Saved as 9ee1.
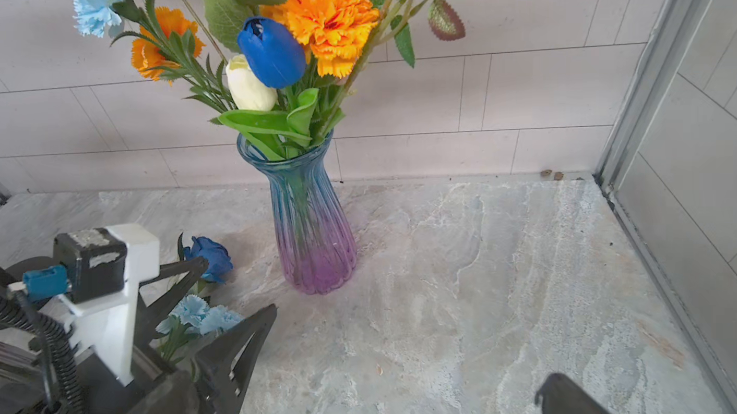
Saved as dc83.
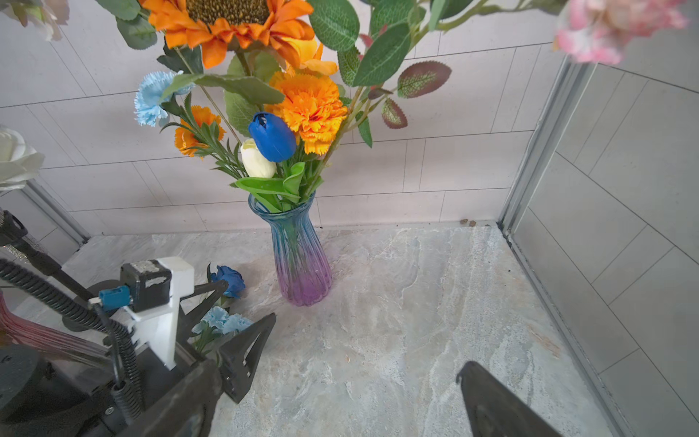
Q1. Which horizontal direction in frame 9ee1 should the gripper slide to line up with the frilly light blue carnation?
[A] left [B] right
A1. A

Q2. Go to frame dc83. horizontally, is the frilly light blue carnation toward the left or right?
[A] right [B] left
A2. B

